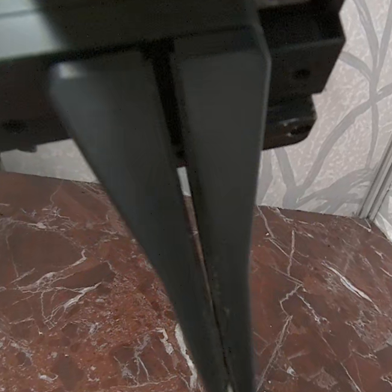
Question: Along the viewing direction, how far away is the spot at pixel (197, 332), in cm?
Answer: 9.1 cm

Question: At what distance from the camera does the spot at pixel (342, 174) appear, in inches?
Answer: 33.6 in

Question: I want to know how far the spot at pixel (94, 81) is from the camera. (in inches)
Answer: 3.5 in

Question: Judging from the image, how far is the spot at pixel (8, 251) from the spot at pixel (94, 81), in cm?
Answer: 47.3 cm

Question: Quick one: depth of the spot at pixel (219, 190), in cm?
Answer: 9.1 cm

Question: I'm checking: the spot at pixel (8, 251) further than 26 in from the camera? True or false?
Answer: False

